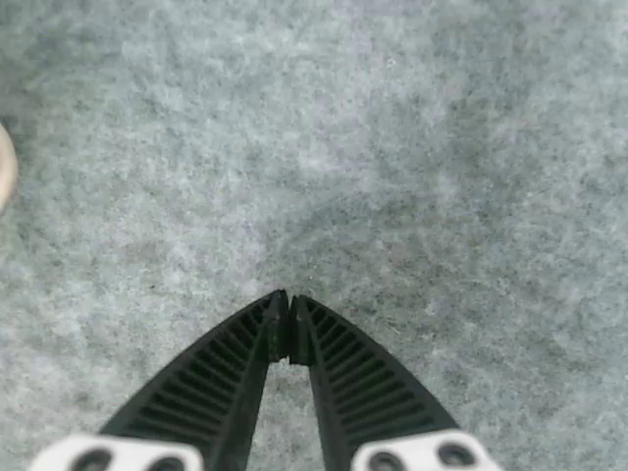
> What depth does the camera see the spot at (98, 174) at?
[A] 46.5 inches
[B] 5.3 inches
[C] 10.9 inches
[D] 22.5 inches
B
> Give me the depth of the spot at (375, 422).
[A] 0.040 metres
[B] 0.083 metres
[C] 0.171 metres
B
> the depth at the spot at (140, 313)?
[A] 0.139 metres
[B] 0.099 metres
A
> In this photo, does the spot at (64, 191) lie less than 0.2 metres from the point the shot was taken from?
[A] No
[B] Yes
B
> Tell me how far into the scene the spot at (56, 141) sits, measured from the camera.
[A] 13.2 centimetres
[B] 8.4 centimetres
A
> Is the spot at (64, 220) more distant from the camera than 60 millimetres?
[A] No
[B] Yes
B
